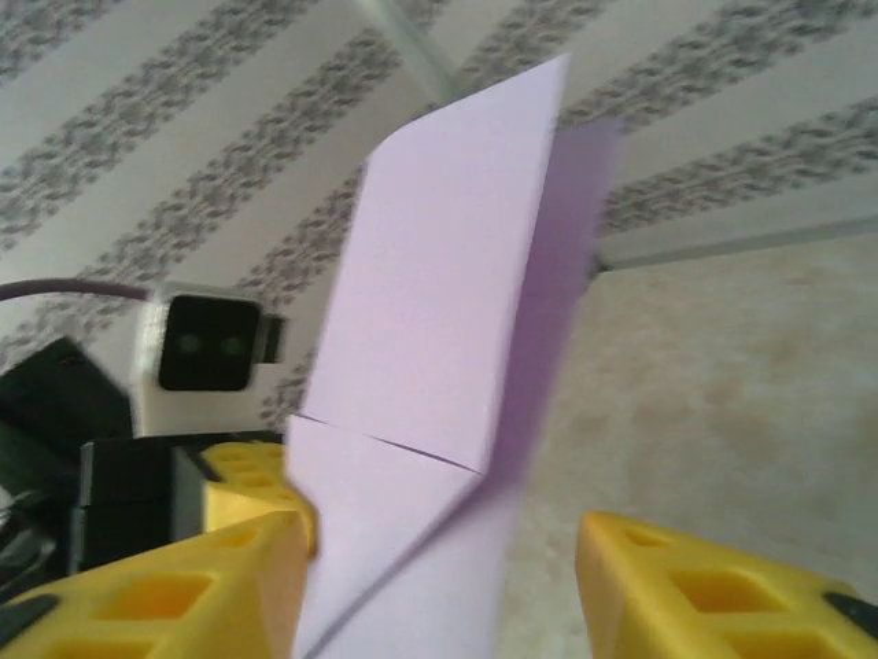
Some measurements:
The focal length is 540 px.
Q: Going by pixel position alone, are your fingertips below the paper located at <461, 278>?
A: yes
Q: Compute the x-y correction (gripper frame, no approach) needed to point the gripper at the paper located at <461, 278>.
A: right 5 mm, then up 26 mm
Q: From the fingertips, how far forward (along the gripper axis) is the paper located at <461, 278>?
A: 60 mm
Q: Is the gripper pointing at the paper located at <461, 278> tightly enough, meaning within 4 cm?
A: yes
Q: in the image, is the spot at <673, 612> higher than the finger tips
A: no
